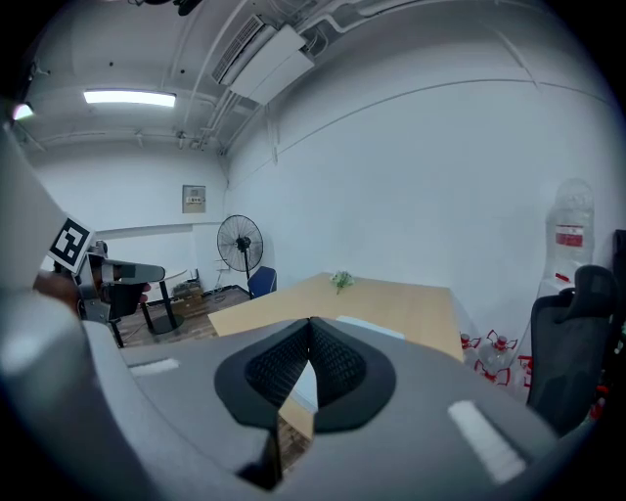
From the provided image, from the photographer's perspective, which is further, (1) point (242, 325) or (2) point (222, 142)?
(2) point (222, 142)

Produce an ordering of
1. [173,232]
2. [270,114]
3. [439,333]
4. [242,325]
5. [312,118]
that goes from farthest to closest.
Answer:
[173,232], [270,114], [312,118], [242,325], [439,333]

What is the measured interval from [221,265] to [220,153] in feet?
8.22

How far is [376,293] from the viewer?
83.6 cm

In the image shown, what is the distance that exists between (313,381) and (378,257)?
0.91 meters

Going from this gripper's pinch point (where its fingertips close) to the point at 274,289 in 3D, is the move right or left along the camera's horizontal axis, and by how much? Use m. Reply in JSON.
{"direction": "left", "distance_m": 0.329}

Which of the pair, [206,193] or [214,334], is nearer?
[214,334]

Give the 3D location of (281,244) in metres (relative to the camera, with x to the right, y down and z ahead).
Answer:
(-0.365, -0.039, 1.778)

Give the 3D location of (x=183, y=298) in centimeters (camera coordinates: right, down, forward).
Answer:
(-239.2, 96.7, 218.4)

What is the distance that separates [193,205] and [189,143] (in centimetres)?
130.5

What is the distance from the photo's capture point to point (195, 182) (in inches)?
95.40

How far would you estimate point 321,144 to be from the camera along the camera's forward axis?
1228mm

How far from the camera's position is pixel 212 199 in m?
2.72

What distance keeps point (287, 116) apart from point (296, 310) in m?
2.11

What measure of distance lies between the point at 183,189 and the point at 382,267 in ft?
11.65

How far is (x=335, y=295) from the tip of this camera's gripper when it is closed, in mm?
829

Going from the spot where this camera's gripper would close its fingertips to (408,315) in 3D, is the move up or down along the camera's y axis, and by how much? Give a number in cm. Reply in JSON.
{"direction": "down", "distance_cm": 25.3}

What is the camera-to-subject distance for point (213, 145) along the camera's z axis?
7.907 ft

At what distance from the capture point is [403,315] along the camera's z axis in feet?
1.87

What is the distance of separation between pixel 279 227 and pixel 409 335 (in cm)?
162.2

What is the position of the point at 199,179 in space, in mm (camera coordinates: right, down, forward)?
(-2312, -1400, 2471)

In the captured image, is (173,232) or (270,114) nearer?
(270,114)

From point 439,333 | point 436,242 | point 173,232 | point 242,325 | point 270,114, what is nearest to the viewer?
point 439,333

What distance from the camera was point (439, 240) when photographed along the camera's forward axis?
2.462 ft

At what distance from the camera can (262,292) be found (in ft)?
4.31

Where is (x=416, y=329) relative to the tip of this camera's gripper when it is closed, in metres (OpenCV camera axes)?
(0.415, 0.266, 0.355)

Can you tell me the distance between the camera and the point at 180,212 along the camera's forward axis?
230.3 cm
